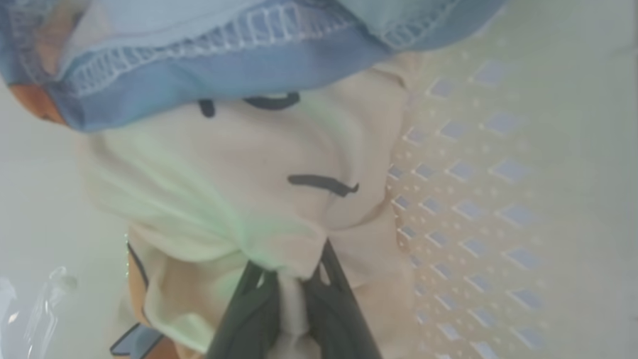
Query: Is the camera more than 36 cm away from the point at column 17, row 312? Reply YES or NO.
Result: NO
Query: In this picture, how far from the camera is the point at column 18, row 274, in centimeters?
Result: 16.7 cm
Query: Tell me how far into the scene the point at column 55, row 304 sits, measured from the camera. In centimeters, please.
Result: 17.4 cm
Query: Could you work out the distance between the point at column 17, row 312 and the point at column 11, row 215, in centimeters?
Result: 5.1 cm
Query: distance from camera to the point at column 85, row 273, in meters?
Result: 0.177 m
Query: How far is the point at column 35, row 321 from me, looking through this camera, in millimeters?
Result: 171 mm
